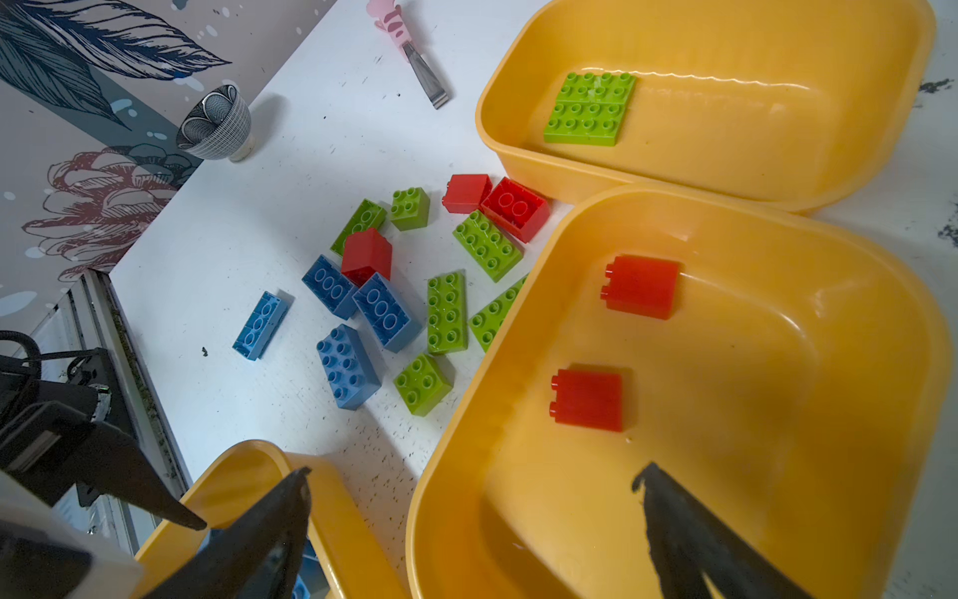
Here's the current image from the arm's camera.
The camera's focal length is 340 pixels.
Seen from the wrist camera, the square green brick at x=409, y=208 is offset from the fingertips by 62mm left.
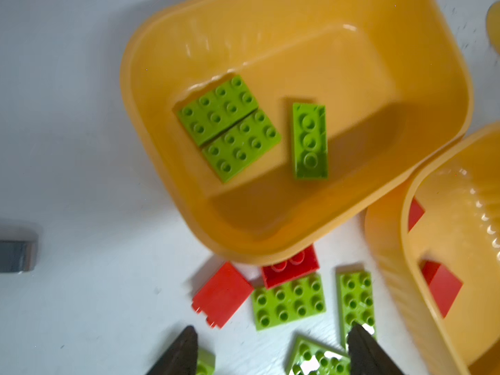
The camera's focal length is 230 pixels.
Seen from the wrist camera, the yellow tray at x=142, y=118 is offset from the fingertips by 74mm left.
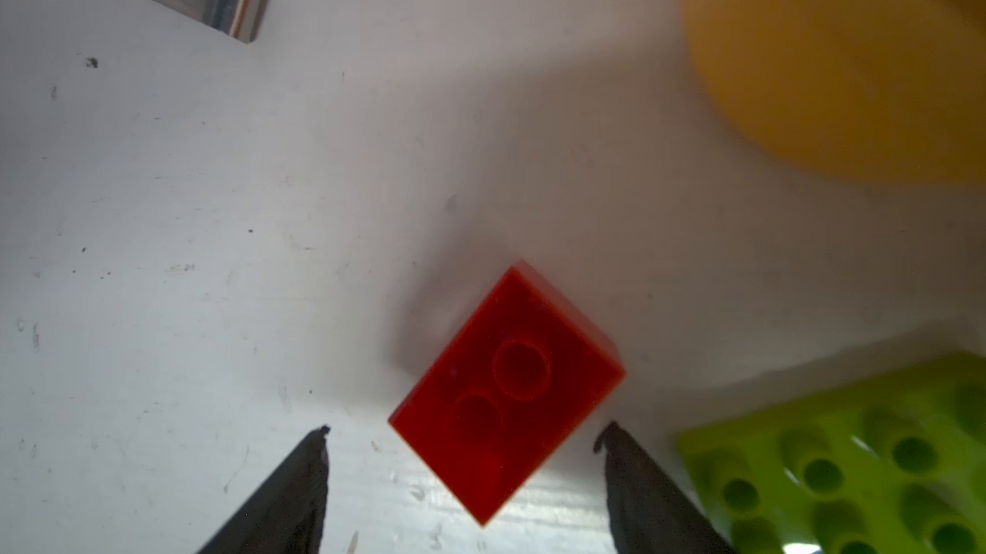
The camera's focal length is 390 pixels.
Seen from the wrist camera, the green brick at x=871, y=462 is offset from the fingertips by 85mm right.
